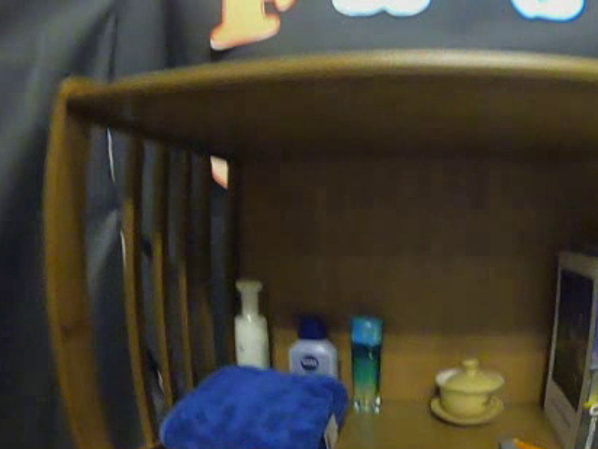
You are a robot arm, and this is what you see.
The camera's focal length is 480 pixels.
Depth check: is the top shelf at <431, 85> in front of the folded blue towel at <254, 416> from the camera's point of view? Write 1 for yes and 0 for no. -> 1
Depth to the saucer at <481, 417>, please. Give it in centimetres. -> 49.2
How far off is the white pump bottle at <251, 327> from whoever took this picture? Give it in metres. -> 0.618
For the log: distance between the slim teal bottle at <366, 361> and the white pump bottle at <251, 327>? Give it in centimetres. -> 16.0
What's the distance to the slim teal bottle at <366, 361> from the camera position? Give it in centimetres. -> 57.6
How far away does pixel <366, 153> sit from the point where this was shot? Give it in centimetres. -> 57.8
